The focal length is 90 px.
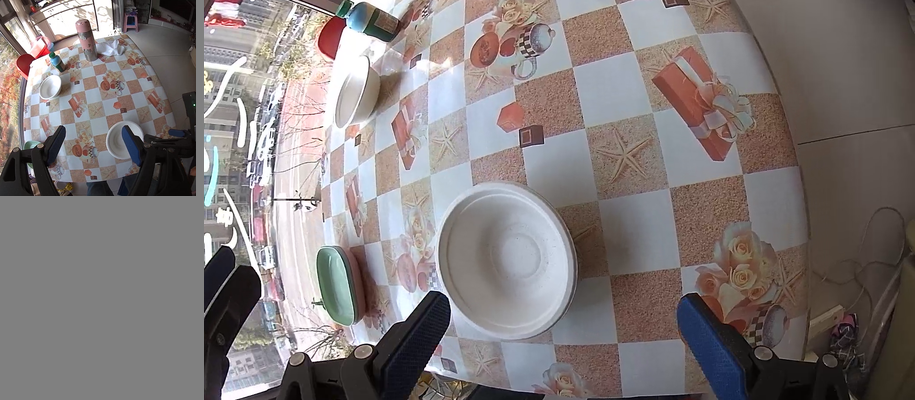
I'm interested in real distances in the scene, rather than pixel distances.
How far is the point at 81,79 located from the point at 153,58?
1269mm

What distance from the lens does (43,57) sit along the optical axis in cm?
53.2

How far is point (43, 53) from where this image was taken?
1007 millimetres

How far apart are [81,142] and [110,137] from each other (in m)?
0.115

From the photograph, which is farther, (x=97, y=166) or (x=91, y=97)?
(x=91, y=97)

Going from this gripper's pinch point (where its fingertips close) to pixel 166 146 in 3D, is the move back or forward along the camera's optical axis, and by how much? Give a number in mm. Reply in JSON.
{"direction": "back", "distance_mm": 22}

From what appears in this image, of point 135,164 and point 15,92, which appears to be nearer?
point 135,164

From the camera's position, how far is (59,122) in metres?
0.357

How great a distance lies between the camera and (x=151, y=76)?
386 mm

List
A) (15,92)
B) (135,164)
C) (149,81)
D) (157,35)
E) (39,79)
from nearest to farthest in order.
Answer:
(135,164) < (149,81) < (39,79) < (15,92) < (157,35)

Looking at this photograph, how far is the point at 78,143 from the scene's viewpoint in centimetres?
31.9

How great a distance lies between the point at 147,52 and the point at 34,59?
1605 mm

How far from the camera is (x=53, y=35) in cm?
127.3

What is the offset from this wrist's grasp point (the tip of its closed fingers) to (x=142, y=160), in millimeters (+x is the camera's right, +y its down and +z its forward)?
(43, 8, -72)

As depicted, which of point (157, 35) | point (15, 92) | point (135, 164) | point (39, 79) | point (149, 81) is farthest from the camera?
point (157, 35)

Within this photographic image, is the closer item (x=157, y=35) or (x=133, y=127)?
(x=133, y=127)

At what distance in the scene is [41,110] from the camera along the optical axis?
1.269 ft

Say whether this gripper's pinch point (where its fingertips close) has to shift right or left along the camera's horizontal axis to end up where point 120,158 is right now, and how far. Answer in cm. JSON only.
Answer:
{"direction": "right", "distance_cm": 8.0}

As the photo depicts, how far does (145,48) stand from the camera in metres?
1.212

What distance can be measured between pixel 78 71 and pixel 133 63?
0.284 metres

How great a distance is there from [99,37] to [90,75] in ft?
4.459

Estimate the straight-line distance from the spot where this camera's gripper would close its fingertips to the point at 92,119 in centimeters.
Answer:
22.6

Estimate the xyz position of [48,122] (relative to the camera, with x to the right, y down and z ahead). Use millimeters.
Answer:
(-220, 109, 361)

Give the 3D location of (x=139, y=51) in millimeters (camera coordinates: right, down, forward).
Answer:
(249, -279, 458)

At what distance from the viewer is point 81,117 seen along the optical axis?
35.8 centimetres

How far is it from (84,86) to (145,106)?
274 mm

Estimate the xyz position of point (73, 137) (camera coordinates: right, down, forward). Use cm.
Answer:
(-9.7, 15.1, 32.9)
